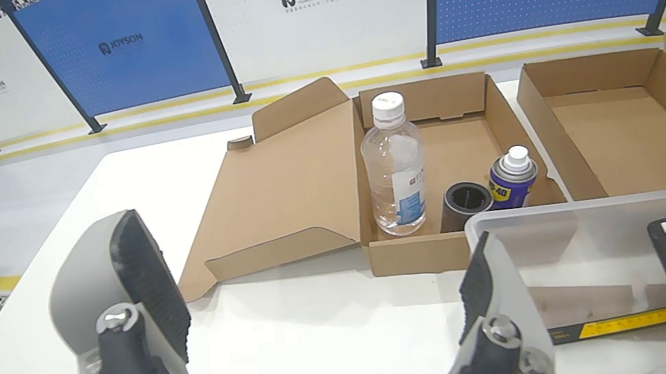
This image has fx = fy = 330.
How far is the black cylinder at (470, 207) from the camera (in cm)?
33.7
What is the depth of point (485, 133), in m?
0.515
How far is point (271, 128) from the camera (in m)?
0.618
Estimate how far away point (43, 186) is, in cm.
257.6
